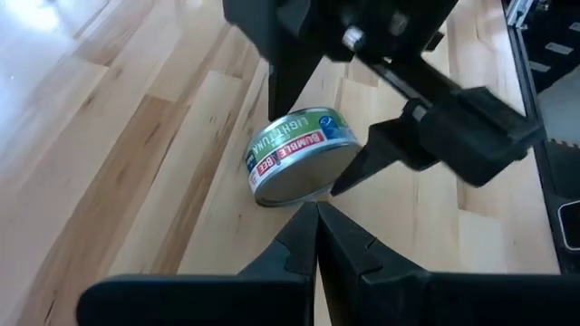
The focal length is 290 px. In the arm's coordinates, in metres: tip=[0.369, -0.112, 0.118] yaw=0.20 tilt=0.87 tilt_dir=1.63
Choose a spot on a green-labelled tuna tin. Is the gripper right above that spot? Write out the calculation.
Green-labelled tuna tin: pixel (301, 153)
Where the gripper would land: (278, 273)
Offset right in the picture: about 0.003 m
Offset up in the picture: about 0.055 m
Picture right, in the arm's axes = (cos(yaw), sin(yaw)) = (cos(0.20), sin(0.20)) = (0.980, 0.199)
Picture up, in the arm's axes = (-sin(yaw), cos(yaw)) = (-0.199, 0.980)
Move = offset right * picture right + offset up * picture up = 0.003 * (0.980, 0.199) + 0.055 * (-0.199, 0.980) = (-0.008, 0.054) m
New position = tip + move = (0.369, -0.112) + (-0.008, 0.054) = (0.361, -0.058) m
Distance to move = sqrt((-0.008)^2 + 0.054^2) = 0.055 m
Lined up (within 0.02 m)? 0.055 >= 0.02, so no
